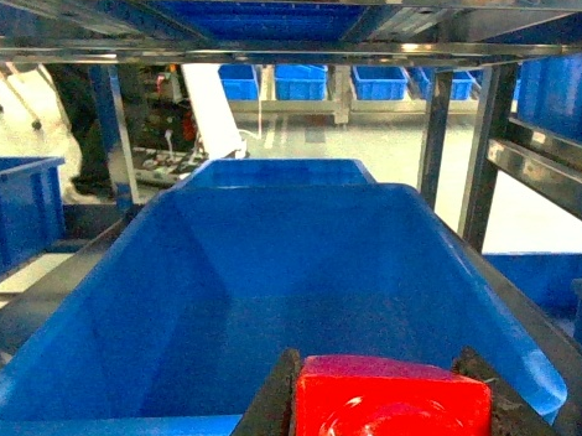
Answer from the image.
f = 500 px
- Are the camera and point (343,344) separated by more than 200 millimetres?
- yep
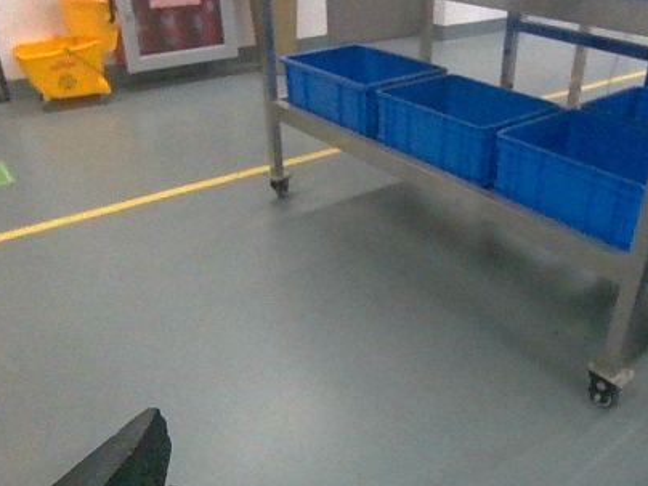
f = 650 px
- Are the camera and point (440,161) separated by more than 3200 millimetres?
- nope
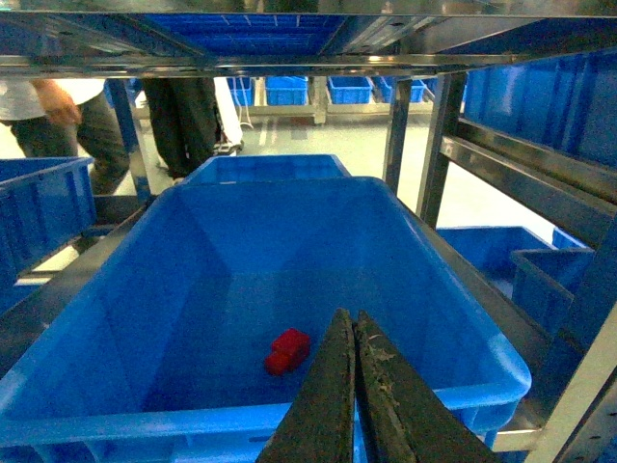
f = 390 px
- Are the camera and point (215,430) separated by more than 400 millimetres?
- nope
